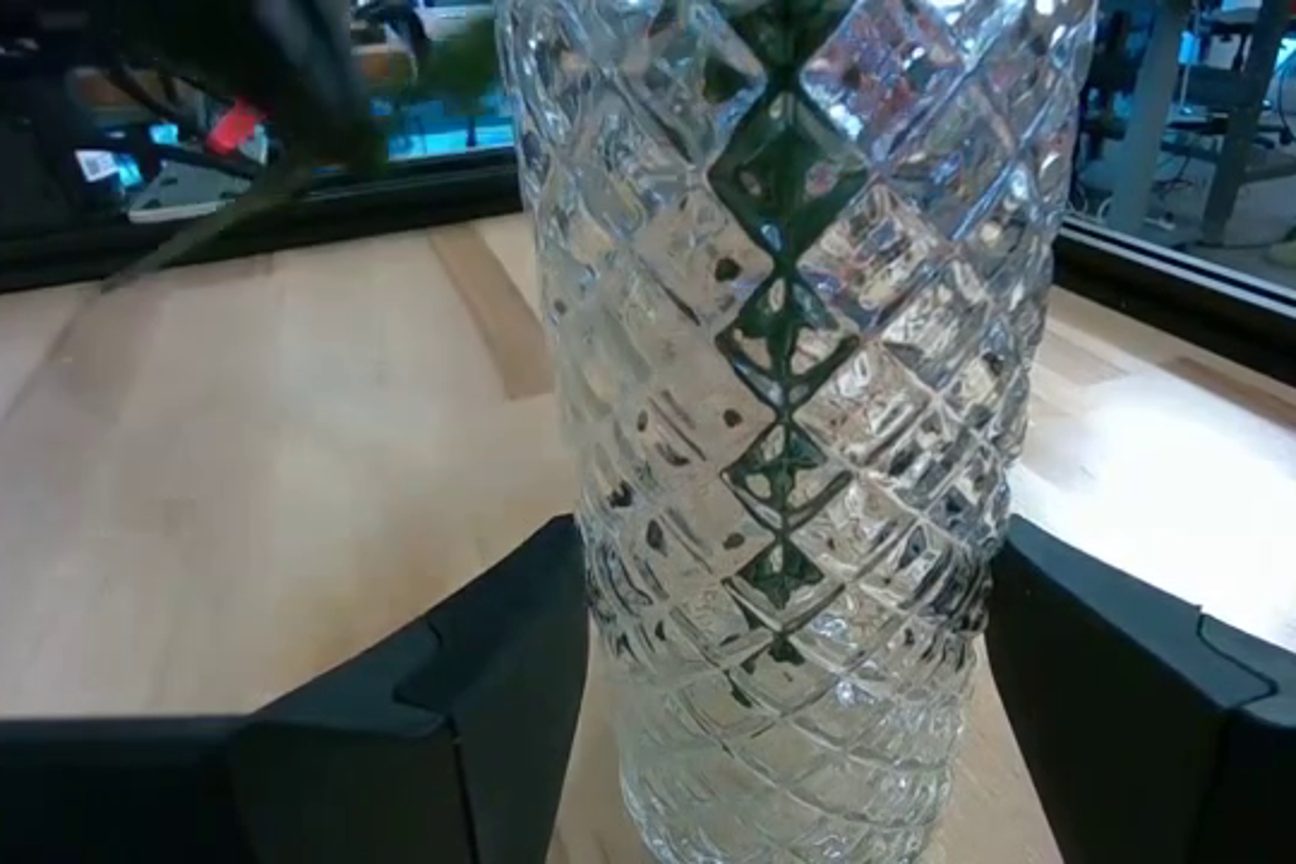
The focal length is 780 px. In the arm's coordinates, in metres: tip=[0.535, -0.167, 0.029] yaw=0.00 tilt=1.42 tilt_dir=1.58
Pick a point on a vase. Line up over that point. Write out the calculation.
Vase: at (795, 154)
Spot straight below the gripper: (800, 758)
Error right in the picture ≈ -0.004 m
Error up in the picture ≈ -0.024 m, after correcting for the viewing angle (in raw pixels, the point is above the landing spot)
Picture right, in the arm's axes = (cos(yaw), sin(yaw)) = (cos(0.00), sin(0.00)) = (1.000, 0.000)
Picture up, in the arm's axes = (-sin(yaw), cos(yaw)) = (0.000, 1.000)
Move = error right × picture right + error up × picture up = -0.004 × (1.000, 0.000) + (-0.024) × (0.000, 1.000) = (-0.004, -0.024) m
Target = tip + move = (0.535, -0.167) + (-0.004, -0.024) = (0.531, -0.191) m
Distance to move = √((-0.004)² + (-0.024)²) = 0.024 m
Already lined up (within 0.02 m)? 0.024 ≥ 0.02, so no
